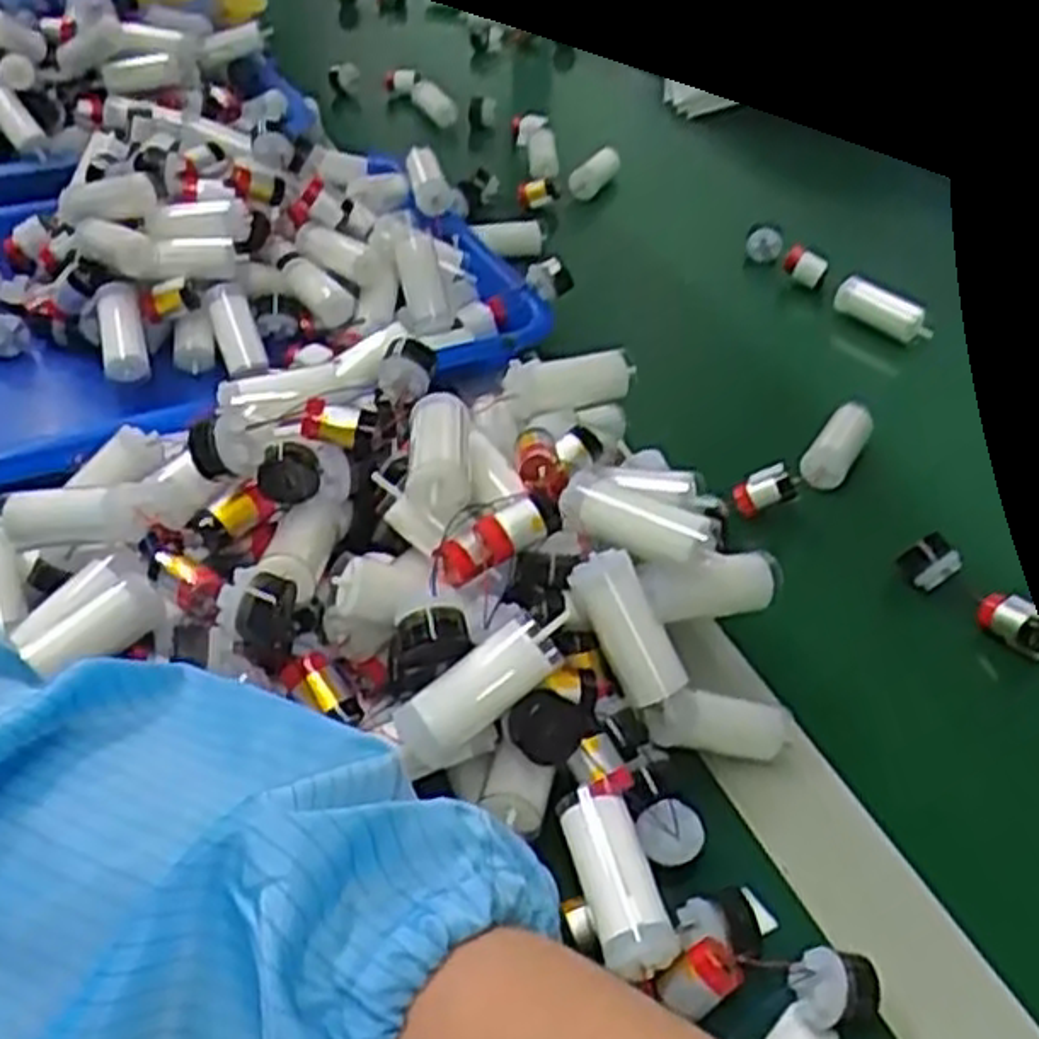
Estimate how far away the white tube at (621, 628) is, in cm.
36.5
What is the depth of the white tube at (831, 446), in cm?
53.9
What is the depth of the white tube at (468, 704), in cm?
33.2
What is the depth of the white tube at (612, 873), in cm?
31.7
